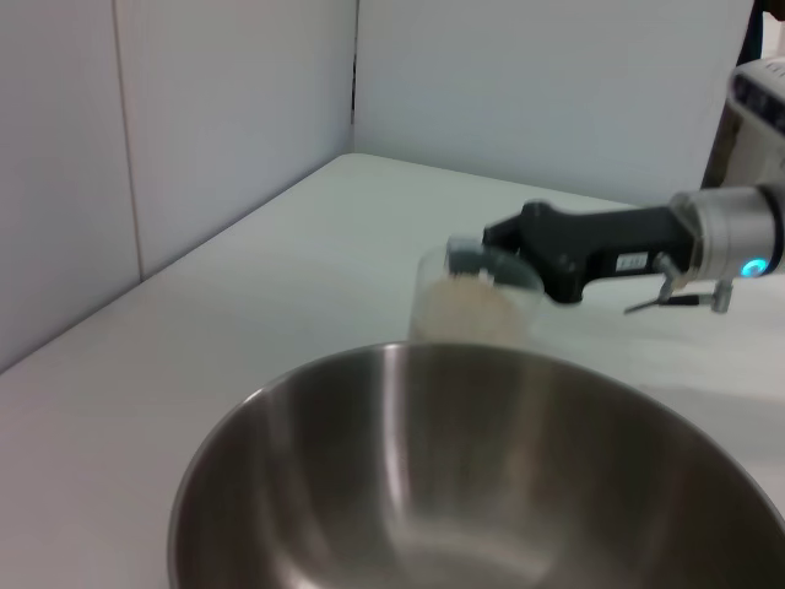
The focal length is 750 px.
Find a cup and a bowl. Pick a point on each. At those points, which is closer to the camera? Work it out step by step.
Cup: at (472, 308), depth ≈ 42.4 cm
Bowl: at (490, 491), depth ≈ 36.8 cm
Depths: 36.8 < 42.4
Closer: bowl
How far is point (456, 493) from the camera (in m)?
0.37
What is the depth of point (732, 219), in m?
0.43
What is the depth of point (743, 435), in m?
0.46
